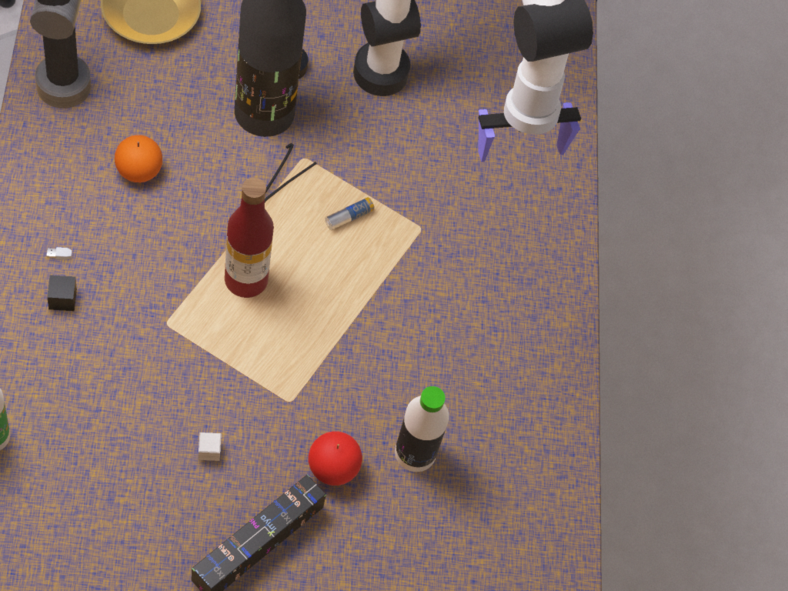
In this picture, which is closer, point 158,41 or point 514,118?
point 514,118

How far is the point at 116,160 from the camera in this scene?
2.327m

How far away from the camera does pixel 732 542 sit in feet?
10.108

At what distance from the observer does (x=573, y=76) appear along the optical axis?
2.546 meters

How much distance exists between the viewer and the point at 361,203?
2363 mm

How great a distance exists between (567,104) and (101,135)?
0.734 metres

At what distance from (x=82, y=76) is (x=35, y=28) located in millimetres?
149

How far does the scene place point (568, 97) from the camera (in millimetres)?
2526

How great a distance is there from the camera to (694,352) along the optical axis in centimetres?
326.8

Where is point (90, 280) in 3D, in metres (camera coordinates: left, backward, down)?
(0.412, -2.277, -0.020)

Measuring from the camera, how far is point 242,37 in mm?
2265

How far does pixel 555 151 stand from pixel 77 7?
2.362 feet

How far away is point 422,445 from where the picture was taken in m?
2.123

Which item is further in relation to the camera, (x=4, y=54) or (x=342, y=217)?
(x=4, y=54)

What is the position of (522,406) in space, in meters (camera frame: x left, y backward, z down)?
(-0.174, -2.262, 0.150)

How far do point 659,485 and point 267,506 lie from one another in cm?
121.4

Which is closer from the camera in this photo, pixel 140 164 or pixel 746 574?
pixel 140 164
